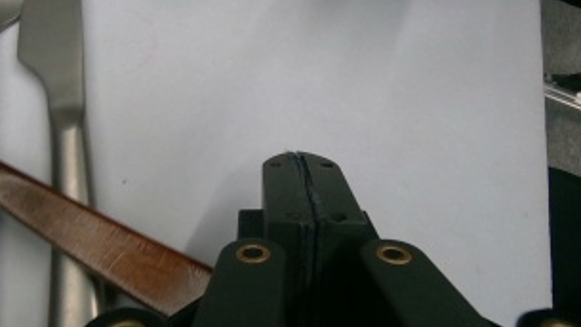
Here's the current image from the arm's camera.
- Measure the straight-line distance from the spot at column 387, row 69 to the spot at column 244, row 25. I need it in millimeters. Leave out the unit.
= 60
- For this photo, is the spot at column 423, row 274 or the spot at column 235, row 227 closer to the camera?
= spot at column 423, row 274
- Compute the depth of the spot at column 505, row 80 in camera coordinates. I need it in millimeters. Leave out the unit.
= 180
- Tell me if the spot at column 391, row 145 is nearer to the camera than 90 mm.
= No
